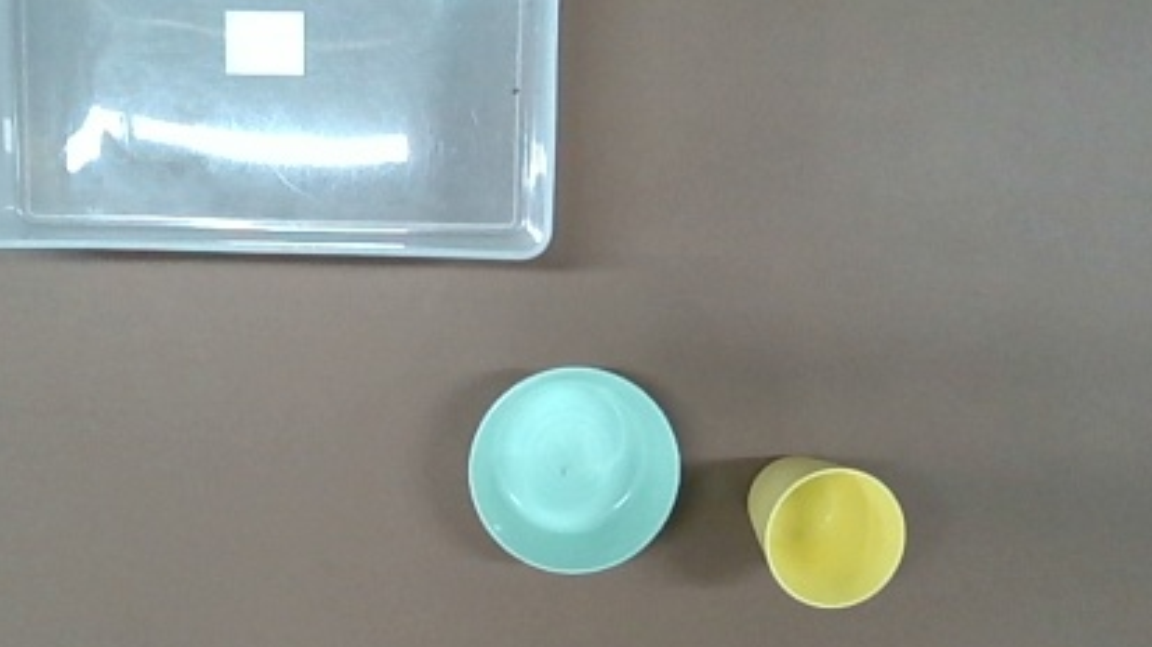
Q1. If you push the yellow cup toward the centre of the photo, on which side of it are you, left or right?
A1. right

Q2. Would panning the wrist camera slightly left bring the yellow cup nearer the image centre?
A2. no

